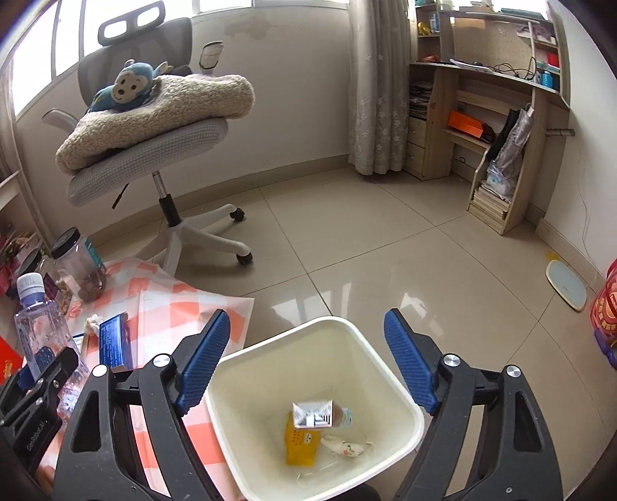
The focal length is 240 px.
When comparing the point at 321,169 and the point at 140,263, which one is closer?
the point at 140,263

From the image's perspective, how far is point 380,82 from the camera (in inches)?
36.09

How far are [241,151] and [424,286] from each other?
43.52 inches

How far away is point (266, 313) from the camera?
0.667 meters

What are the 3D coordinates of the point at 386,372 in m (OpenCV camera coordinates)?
(0.096, 0.149, 0.255)

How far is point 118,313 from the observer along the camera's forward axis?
35.0 cm

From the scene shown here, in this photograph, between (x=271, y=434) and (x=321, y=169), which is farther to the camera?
(x=321, y=169)

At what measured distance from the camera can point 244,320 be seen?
46.0 cm

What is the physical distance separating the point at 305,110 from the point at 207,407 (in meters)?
1.359

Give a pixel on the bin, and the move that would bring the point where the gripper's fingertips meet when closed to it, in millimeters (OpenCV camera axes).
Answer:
(386, 374), offset (95, 113, 124)

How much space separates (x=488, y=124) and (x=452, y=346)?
1223mm

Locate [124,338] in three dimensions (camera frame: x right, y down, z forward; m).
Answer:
(-0.301, 0.141, 0.283)

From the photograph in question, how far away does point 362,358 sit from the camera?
0.302m

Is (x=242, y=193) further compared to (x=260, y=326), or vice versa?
(x=242, y=193)

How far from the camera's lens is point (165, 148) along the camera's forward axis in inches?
16.66

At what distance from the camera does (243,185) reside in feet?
4.206

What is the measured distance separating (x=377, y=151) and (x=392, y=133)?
14.3 centimetres

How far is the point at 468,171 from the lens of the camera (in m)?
1.252
